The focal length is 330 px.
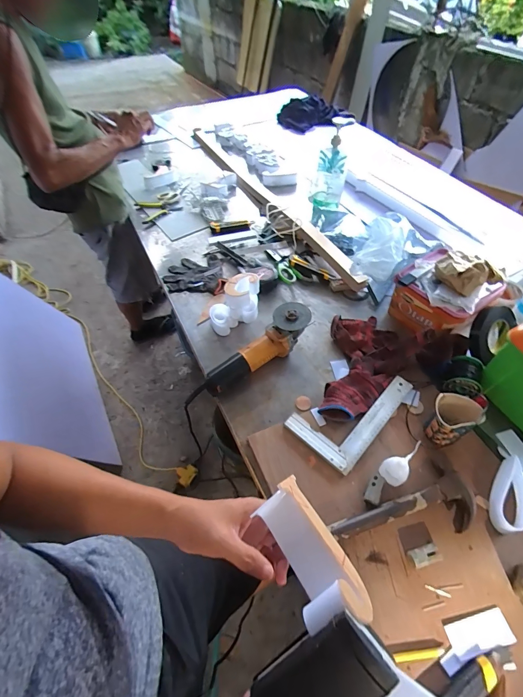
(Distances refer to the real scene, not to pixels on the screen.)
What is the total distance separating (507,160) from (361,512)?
204.4 centimetres

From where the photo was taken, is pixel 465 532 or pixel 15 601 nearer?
pixel 15 601

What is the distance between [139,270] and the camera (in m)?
1.259

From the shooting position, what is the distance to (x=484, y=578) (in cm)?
51.4

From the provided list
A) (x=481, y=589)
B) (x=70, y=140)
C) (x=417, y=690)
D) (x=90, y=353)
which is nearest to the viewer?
(x=417, y=690)

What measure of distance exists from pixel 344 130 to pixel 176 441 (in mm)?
1587

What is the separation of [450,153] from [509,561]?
83.65 inches

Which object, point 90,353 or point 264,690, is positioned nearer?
point 264,690

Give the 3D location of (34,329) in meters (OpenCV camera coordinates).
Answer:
(-0.951, -0.080, 1.381)

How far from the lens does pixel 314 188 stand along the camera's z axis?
3.816ft

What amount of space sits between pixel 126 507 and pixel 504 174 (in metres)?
2.295

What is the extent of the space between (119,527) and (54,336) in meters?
1.342

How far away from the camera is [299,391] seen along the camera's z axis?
2.407ft

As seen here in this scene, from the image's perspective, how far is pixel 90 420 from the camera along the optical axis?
1366mm

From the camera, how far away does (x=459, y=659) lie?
45.6 centimetres

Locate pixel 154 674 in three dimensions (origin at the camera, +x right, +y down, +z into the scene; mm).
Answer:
(-132, 403, 407)

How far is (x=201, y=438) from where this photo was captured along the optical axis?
1.426 m

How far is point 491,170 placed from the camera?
1.787 m

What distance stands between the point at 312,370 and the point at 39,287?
71.23 inches

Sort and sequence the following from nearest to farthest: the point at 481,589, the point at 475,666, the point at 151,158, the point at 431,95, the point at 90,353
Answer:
the point at 475,666 → the point at 481,589 → the point at 151,158 → the point at 90,353 → the point at 431,95

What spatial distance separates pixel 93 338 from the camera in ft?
5.635

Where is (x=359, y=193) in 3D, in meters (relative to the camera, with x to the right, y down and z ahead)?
(0.371, -0.587, 1.246)

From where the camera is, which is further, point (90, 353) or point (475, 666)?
point (90, 353)
